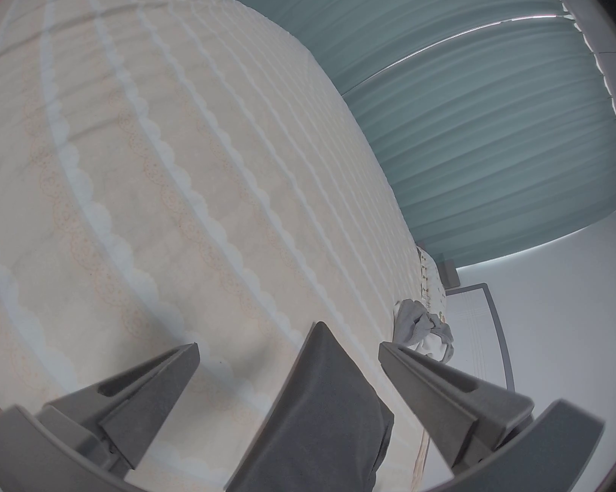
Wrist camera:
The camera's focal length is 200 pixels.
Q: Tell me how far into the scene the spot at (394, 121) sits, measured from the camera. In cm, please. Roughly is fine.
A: 124
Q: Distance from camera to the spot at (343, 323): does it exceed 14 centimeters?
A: yes
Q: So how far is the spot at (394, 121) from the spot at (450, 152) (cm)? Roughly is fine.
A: 46
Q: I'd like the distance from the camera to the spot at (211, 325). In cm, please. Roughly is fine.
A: 13
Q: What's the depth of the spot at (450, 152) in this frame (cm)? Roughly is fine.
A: 118
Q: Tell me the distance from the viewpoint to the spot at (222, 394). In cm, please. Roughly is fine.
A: 12
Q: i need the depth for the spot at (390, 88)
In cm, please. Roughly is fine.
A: 112
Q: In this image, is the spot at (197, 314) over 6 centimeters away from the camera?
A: yes
